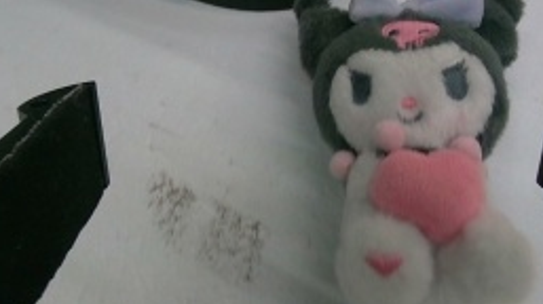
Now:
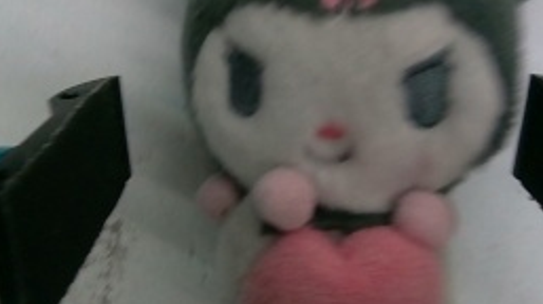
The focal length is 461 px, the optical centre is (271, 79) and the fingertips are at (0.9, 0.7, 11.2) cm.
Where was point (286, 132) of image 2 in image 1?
[386, 103]
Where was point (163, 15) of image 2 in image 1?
[283, 97]
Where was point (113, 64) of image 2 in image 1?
[253, 124]
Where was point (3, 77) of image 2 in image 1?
[181, 133]
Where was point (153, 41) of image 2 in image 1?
[278, 111]
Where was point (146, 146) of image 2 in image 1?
[275, 175]
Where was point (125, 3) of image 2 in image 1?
[258, 91]
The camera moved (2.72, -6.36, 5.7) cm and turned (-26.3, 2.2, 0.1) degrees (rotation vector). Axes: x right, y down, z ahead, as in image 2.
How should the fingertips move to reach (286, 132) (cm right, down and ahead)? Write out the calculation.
Match in image 1: (386, 103)
Lens distortion: small
With the camera's turn undone = (386, 103) rotated by (26.3, -2.2, -0.1) degrees = (376, -119)
Disparity in y = -119 - 132 = -251 px
Pixels from centre = -119 - 79 = -198 px
Depth = (focal length * move down - pixels from centre * move ahead) / disparity = (461 * (-6.36) - (-198) * 5.7) / (-251) = (-2931.96 - (-1128.6)) / (-251) = -1803.36 / (-251) = 7.2 cm
Right of the camera = (x - centre x) * depth / focal length = (286 - 271) * 7.2 / 461 = 0.2 cm
Down from the camera = (y - centre y) * depth / focal length = (132 - 79) * 7.2 / 461 = 0.8 cm
Offset = (right, down, depth) - fingertips = (0.2, 0.8, 7.2) - (0.9, 0.7, 11.2) = (-0.7, 0.1, -4.0) cm
Between the fingers? maybe
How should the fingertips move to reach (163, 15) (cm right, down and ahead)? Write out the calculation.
Match in image 1: (283, 97)
Lens distortion: small
With the camera's turn undone = (283, 97) rotated by (26.3, -2.2, -0.1) degrees = (265, -127)
Disparity in y = -127 - 15 = -142 px
Pixels from centre = -127 - 79 = -206 px
Depth = (focal length * move down - pixels from centre * move ahead) / disparity = (461 * (-6.36) - (-206) * 5.7) / (-142) = (-2931.96 - (-1174.2)) / (-142) = -1757.76 / (-142) = 12.4 cm
Right of the camera = (x - centre x) * depth / focal length = (163 - 271) * 12.4 / 461 = -2.9 cm
Down from the camera = (y - centre y) * depth / focal length = (15 - 79) * 12.4 / 461 = -1.7 cm
Offset = (right, down, depth) - fingertips = (-2.9, -1.7, 12.4) - (0.9, 0.7, 11.2) = (-3.8, -2.4, 1.2) cm
Between the fingers? no
